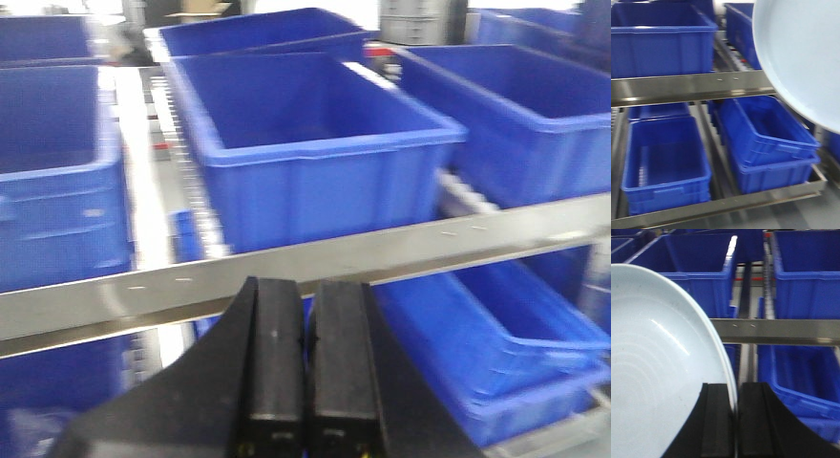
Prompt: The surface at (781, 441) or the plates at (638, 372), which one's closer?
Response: the surface at (781, 441)

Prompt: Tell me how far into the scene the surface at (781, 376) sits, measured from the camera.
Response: about 128.8 centimeters

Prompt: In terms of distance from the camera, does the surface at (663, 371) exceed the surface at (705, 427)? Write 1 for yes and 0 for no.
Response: 1

